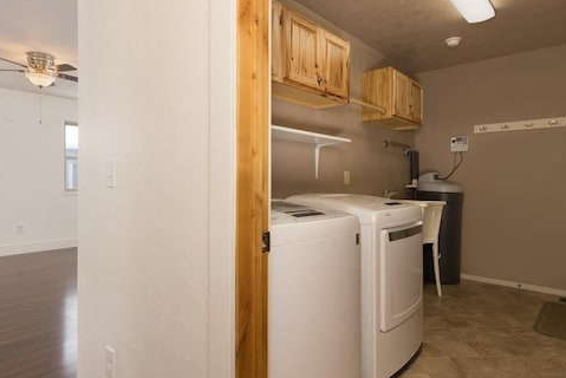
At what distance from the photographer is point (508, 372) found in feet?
6.68

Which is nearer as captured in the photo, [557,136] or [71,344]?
[71,344]

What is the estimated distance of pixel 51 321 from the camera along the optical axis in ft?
9.61

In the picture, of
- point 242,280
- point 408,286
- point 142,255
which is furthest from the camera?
point 408,286

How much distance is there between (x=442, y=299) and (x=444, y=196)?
109 cm

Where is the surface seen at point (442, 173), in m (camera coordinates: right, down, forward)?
(1.98, -0.20, 4.18)

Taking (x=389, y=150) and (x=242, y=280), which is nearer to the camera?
(x=242, y=280)

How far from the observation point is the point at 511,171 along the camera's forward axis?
3685mm

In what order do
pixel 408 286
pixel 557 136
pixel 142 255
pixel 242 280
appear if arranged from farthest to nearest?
pixel 557 136
pixel 408 286
pixel 142 255
pixel 242 280

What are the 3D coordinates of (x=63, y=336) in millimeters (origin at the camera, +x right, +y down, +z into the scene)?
(-1580, 1065, 2652)

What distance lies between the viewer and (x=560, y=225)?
3.40 m

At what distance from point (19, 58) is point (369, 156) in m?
4.13

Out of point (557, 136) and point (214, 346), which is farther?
point (557, 136)

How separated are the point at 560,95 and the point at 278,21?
3.10 metres

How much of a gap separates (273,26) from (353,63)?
4.88 ft

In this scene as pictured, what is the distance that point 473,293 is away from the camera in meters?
3.49

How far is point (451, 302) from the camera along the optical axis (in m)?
3.24

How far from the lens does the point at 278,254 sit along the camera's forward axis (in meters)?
1.26

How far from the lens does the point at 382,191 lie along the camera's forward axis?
3.77 meters

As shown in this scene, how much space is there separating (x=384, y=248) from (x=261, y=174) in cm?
105

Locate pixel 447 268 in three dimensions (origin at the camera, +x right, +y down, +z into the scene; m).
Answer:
(1.84, 0.89, 3.79)

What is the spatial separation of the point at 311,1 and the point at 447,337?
2776mm

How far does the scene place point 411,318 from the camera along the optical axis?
6.94 feet
